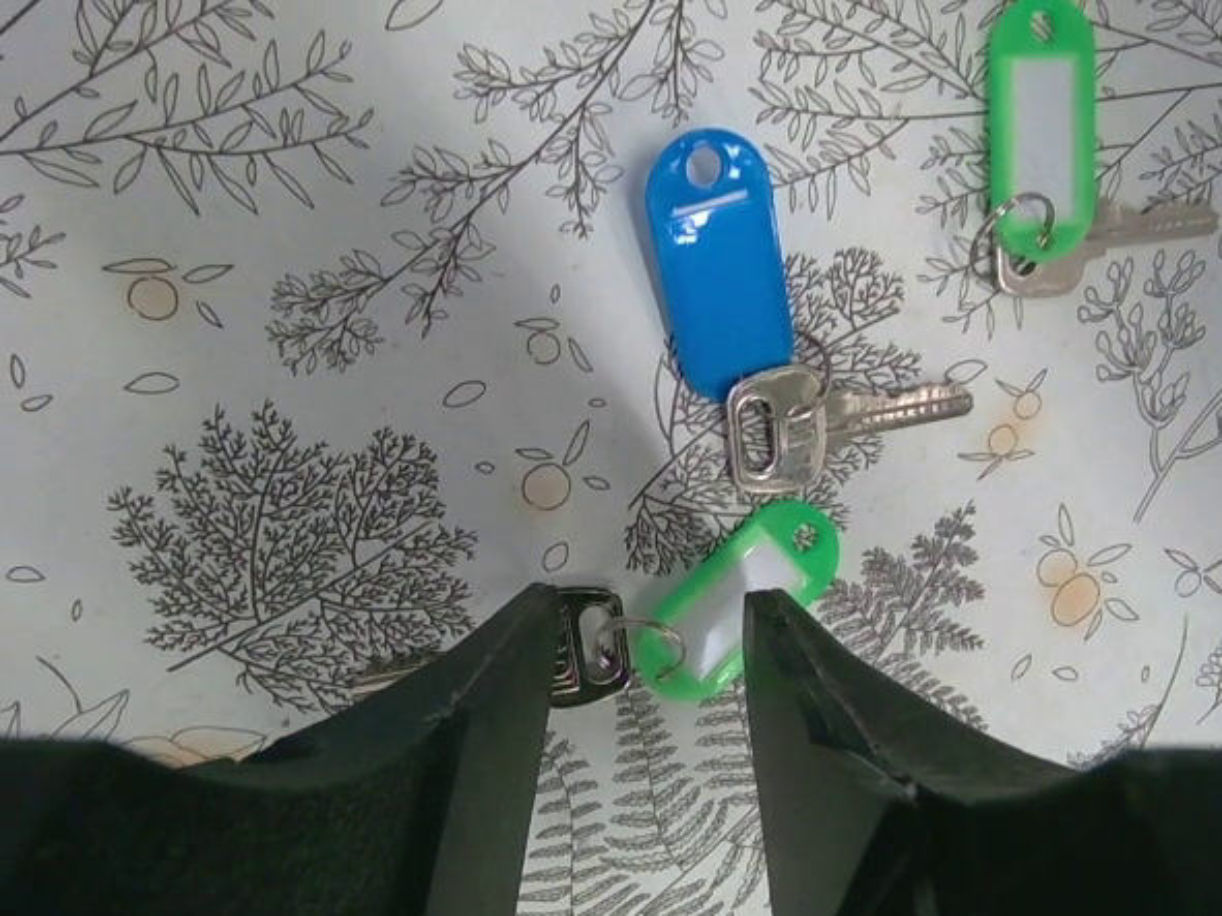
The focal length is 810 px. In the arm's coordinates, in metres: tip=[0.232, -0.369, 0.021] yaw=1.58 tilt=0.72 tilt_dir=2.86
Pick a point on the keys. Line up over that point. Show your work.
Keys: pixel (780, 429)
Spot straight below the gripper: (634, 592)
Offset right in the image ≈ 0.028 m
Offset up in the image ≈ 0.032 m
Image right, in the arm's axes = (cos(yaw), sin(yaw)) = (cos(1.58), sin(1.58)) = (-0.009, 1.000)
Image up, in the arm's axes = (-sin(yaw), cos(yaw)) = (-1.000, -0.009)
Move = offset right × image right + offset up × image up = 0.028 × (-0.009, 1.000) + 0.032 × (-1.000, -0.009) = (-0.032, 0.028) m
New position = tip + move = (0.232, -0.369) + (-0.032, 0.028) = (0.200, -0.341) m
Length of the move = √((-0.032)² + 0.028²) = 0.043 m
Already lined up (within 0.02 m)? 0.043 ≥ 0.02, so no
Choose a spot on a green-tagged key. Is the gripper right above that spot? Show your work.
Green-tagged key: pixel (714, 602)
Spot straight below the gripper: (634, 592)
Offset right in the image ≈ 0.016 m
Offset up in the image ≈ -0.002 m
Image right, in the arm's axes = (cos(yaw), sin(yaw)) = (cos(1.58), sin(1.58)) = (-0.009, 1.000)
Image up, in the arm's axes = (-sin(yaw), cos(yaw)) = (-1.000, -0.009)
Move = offset right × image right + offset up × image up = 0.016 × (-0.009, 1.000) + (-0.002) × (-1.000, -0.009) = (0.002, 0.016) m
New position = tip + move = (0.232, -0.369) + (0.002, 0.016) = (0.234, -0.353) m
Length of the move = √(0.002² + 0.016²) = 0.016 m
Lined up (within 0.02 m)? 0.016 < 0.02, so yes
